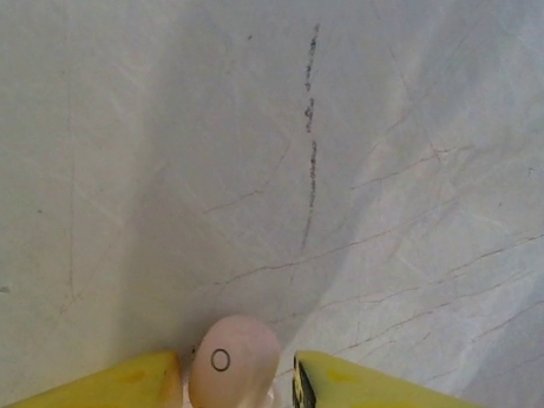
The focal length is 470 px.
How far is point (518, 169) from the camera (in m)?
0.128
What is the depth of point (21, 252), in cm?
7.6
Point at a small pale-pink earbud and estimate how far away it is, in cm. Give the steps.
Position in the image: (234, 388)
Endpoints: (194, 358), (272, 384)
Size in the image = sqrt((272 - 194)^2 + (384 - 358)^2) = 82 px
Actual size: about 1.6 cm
Distance = focal length * actual size / size in the image = 470 * 1.6 / 82 = 9.2 cm
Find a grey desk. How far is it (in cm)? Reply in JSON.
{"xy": [211, 92], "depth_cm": 8.4}
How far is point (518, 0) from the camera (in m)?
0.113
